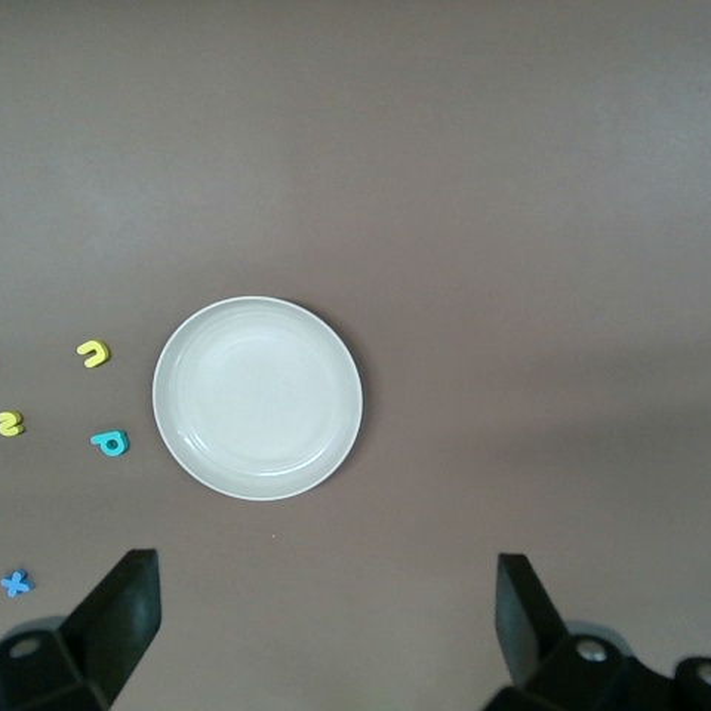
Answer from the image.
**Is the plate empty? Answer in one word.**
Yes

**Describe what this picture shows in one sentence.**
A round white plate sits on a plain grey-brown surface with a few small yellow and blue letter- or symbol-shaped pieces to its left, and two black gripper fingers show at the bottom.

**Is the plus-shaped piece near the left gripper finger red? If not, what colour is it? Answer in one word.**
Blue

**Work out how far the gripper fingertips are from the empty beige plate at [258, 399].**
16.1 inches.

